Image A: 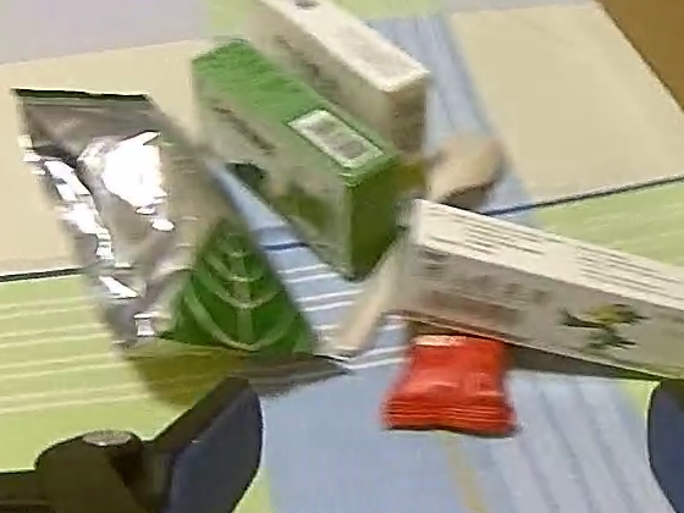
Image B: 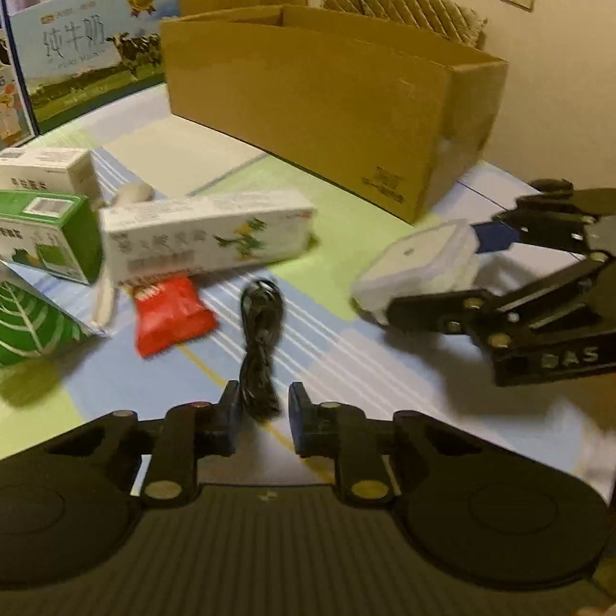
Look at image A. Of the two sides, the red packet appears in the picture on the right.
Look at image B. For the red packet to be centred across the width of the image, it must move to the right.
